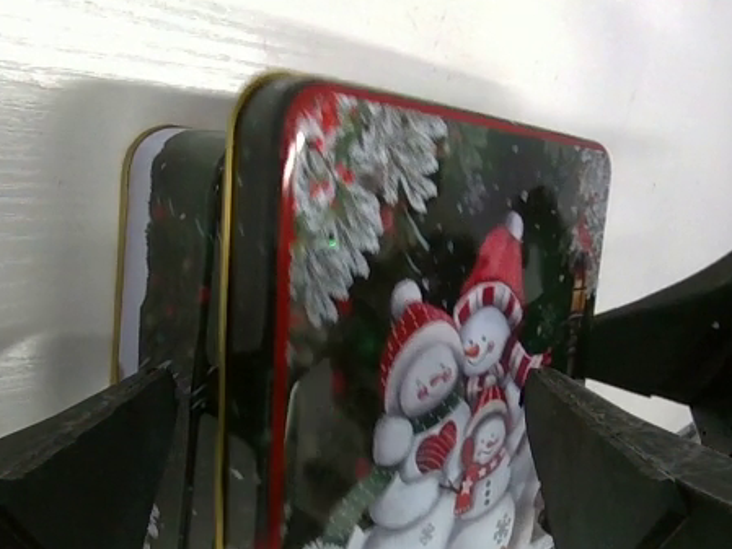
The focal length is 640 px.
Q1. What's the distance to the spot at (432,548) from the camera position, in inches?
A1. Approx. 7.5in.

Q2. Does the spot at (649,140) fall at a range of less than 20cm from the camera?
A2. No.

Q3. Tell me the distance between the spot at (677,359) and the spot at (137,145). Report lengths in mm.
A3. Approx. 232mm.

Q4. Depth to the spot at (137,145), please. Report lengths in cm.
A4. Approx. 17.0cm.

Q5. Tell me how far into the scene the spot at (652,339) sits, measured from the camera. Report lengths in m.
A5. Approx. 0.270m.

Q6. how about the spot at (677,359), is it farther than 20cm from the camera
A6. Yes.

